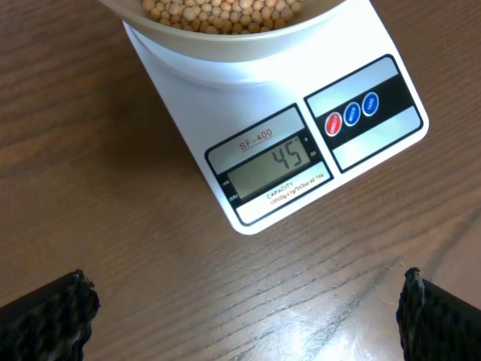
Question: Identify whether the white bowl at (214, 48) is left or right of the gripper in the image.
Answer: left

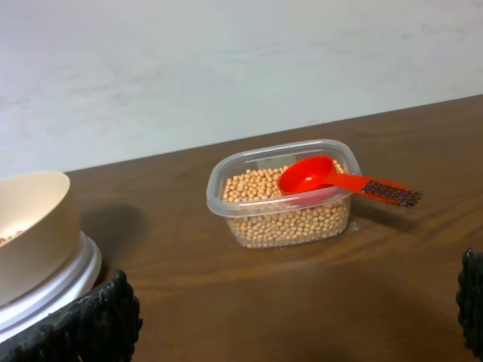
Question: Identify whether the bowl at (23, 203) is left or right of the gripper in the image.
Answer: left

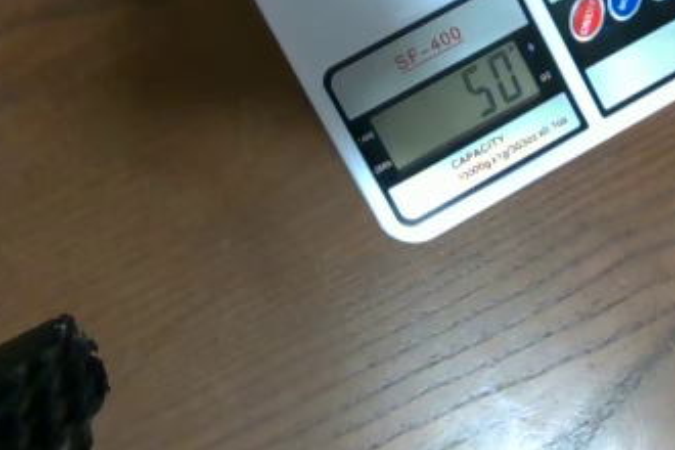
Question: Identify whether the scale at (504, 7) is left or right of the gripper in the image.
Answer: right

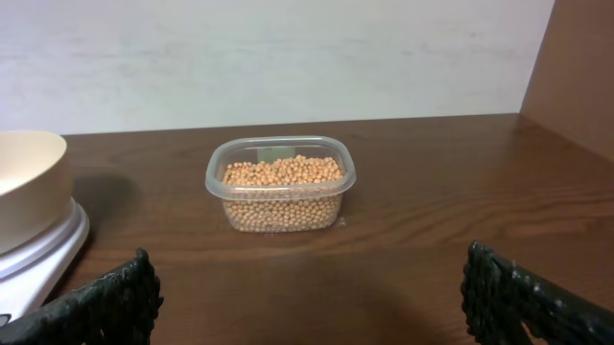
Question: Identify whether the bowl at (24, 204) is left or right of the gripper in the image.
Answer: left

